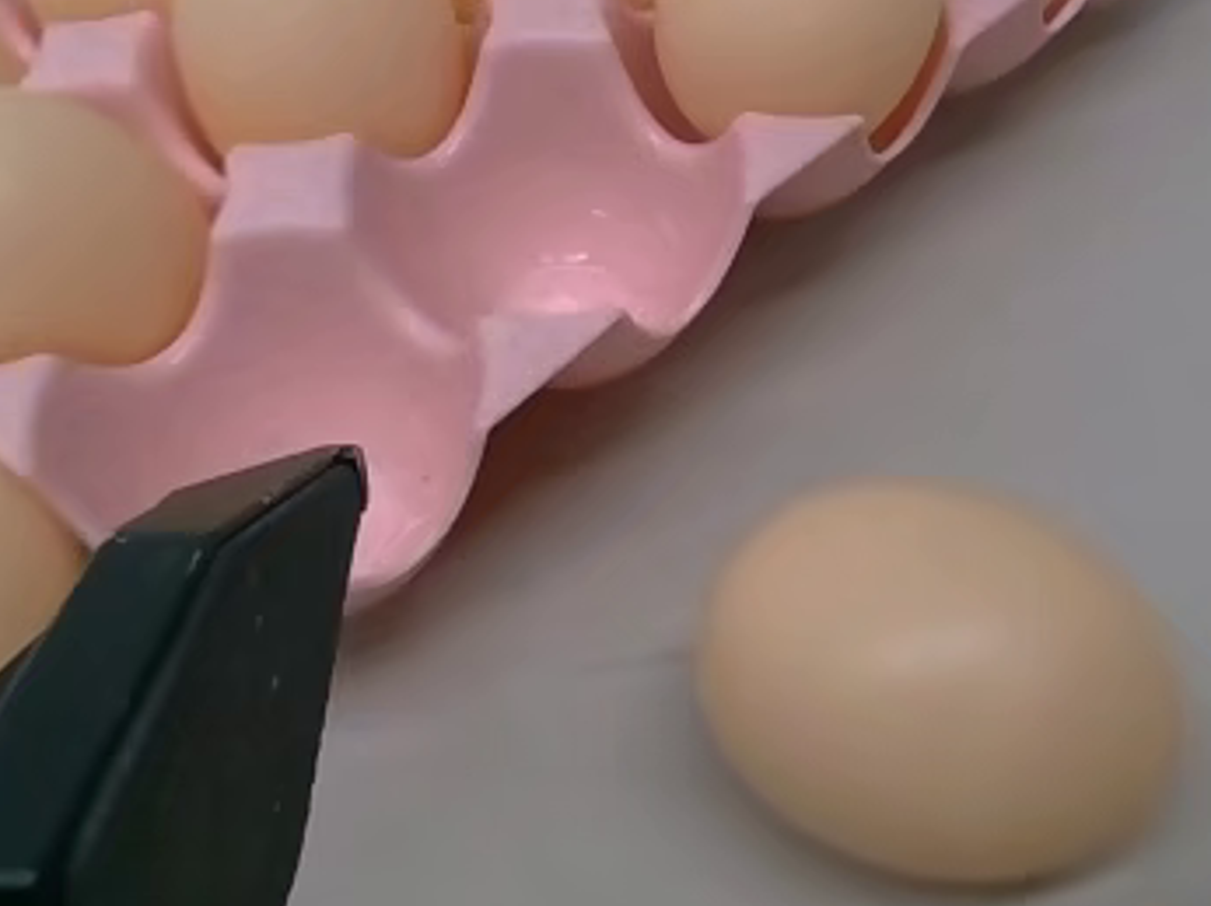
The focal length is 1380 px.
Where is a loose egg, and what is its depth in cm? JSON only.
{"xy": [943, 676], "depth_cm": 12.5}
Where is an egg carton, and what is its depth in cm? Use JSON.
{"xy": [512, 260], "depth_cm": 18.5}
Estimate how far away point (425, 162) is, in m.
0.181
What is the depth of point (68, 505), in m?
0.148
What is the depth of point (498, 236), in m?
0.185
